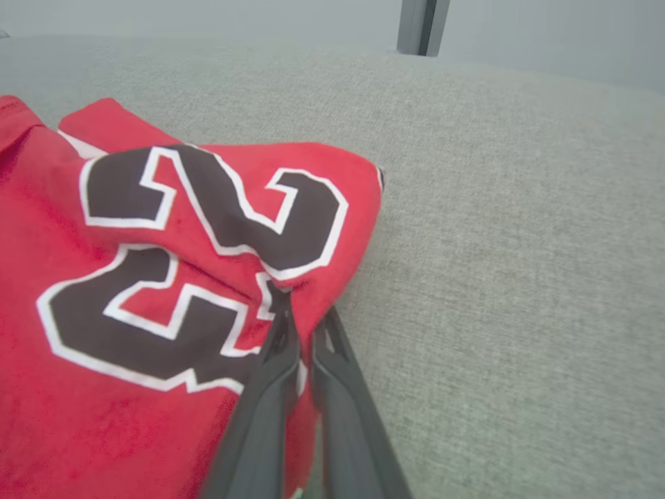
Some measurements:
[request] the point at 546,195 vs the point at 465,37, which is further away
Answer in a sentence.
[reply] Of the point at 546,195 and the point at 465,37, the one with the larger depth is the point at 465,37.
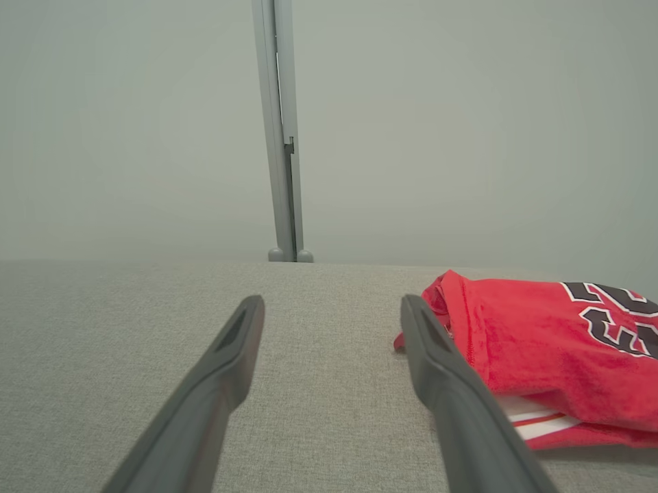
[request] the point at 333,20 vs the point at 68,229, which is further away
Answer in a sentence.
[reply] Of the point at 333,20 and the point at 68,229, the one with the larger depth is the point at 68,229.
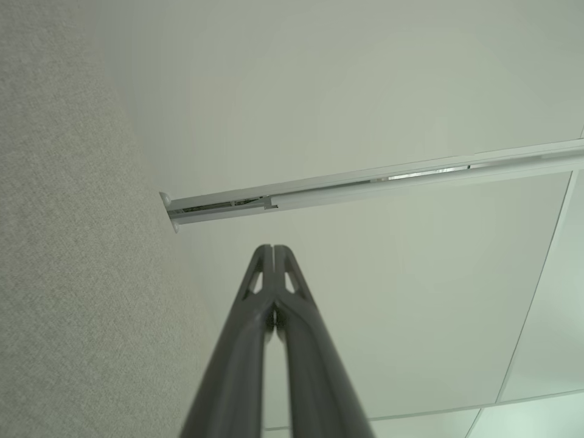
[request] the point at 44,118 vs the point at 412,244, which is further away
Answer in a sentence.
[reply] Of the point at 44,118 and the point at 412,244, the one with the larger depth is the point at 412,244.
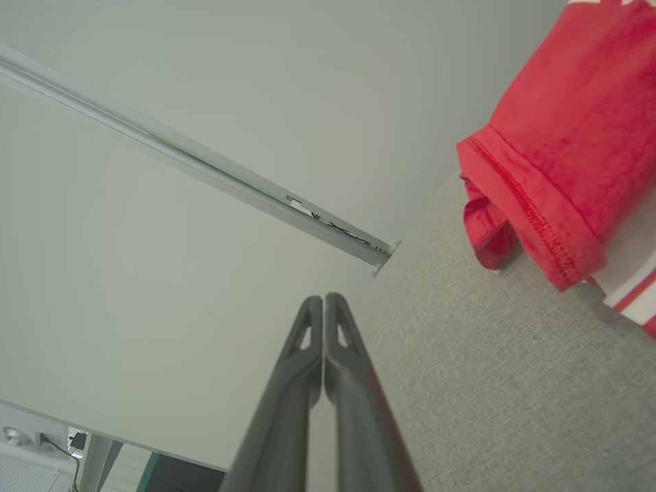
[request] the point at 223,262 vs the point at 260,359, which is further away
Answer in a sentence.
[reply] Of the point at 223,262 and the point at 260,359, the one with the larger depth is the point at 260,359.
